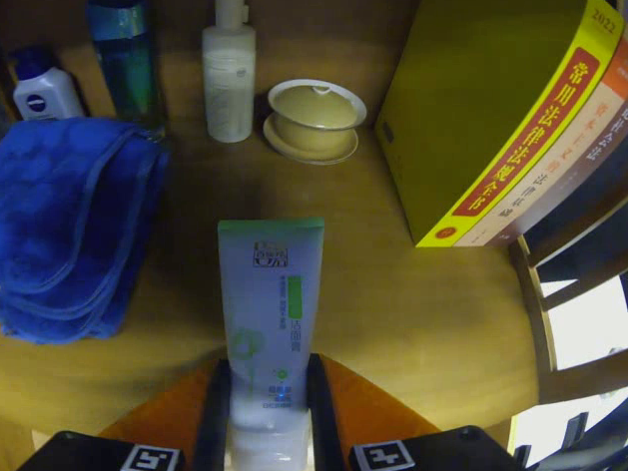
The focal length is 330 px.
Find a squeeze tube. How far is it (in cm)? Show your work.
Position in the image: (270, 315)
Endpoints: (227, 347), (311, 347)
Span in the image = 311 - 227 = 84 px
True span ≈ 3.4 cm
Distance = focal length × true span / span in the image = 330 × 3.4 / 84 = 13.4 cm
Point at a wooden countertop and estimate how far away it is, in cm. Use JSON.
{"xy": [420, 304], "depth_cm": 21.7}
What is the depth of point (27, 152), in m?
0.18
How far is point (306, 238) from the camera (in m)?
0.12
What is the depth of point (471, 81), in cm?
15.1
